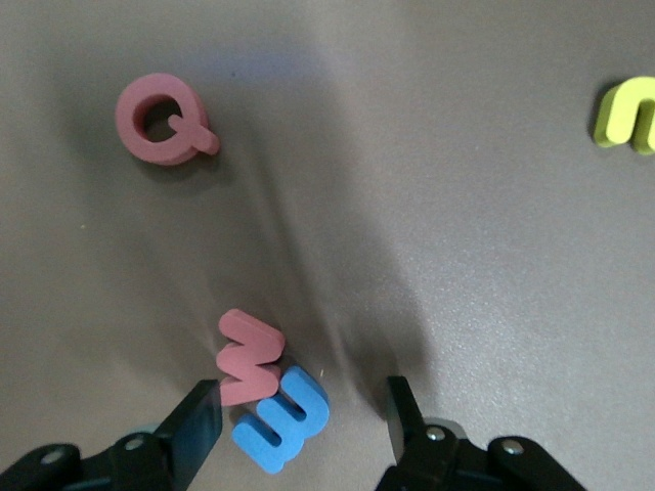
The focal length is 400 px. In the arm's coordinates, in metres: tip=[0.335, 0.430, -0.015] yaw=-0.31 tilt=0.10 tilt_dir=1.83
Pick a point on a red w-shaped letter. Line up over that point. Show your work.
Red w-shaped letter: pixel (248, 357)
Going straight down, the gripper lands at: (303, 391)
Gap right in the image ≈ -0.019 m
Gap up in the image ≈ 0.019 m
Image right, in the arm's axes = (cos(yaw), sin(yaw)) = (cos(-0.31), sin(-0.31)) = (0.952, -0.305)
Image up, in the arm's axes = (-sin(yaw), cos(yaw)) = (0.305, 0.952)
Move = gap right · image right + gap up · image up = -0.019 · (0.952, -0.305) + 0.019 · (0.305, 0.952) = (-0.012, 0.024) m
Goal = tip + move = (0.335, 0.430) + (-0.012, 0.024) = (0.323, 0.454) m
Length of the move = √((-0.012)² + 0.024²) = 0.027 m
Lined up to begin with (within 0.02 m)? 0.027 ≥ 0.02, so no
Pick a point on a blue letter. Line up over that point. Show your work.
Blue letter: pixel (281, 419)
Going straight down, the gripper lands at: (303, 391)
Gap right in the image ≈ -0.007 m
Gap up in the image ≈ -0.005 m
Image right, in the arm's axes = (cos(yaw), sin(yaw)) = (cos(-0.31), sin(-0.31)) = (0.952, -0.305)
Image up, in the arm's axes = (-sin(yaw), cos(yaw)) = (0.305, 0.952)
Move = gap right · image right + gap up · image up = -0.007 · (0.952, -0.305) + (-0.005) · (0.305, 0.952) = (-0.008, -0.003) m
Goal = tip + move = (0.335, 0.430) + (-0.008, -0.003) = (0.327, 0.427) m
Length of the move = √((-0.008)² + (-0.003)²) = 0.009 m
Lined up to begin with (within 0.02 m)? 0.009 < 0.02, so yes
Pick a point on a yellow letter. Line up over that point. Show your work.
Yellow letter: pixel (630, 114)
Going straight down, the gripper lands at: (303, 391)
Gap right in the image ≈ 0.120 m
Gap up in the image ≈ 0.105 m
Image right, in the arm's axes = (cos(yaw), sin(yaw)) = (cos(-0.31), sin(-0.31)) = (0.952, -0.305)
Image up, in the arm's axes = (-sin(yaw), cos(yaw)) = (0.305, 0.952)
Move = gap right · image right + gap up · image up = 0.120 · (0.952, -0.305) + 0.105 · (0.305, 0.952) = (0.146, 0.063) m
Goal = tip + move = (0.335, 0.430) + (0.146, 0.063) = (0.481, 0.493) m
Length of the move = √(0.146² + 0.063²) = 0.159 m
Lined up to begin with (within 0.02 m)? 0.159 ≥ 0.02, so no
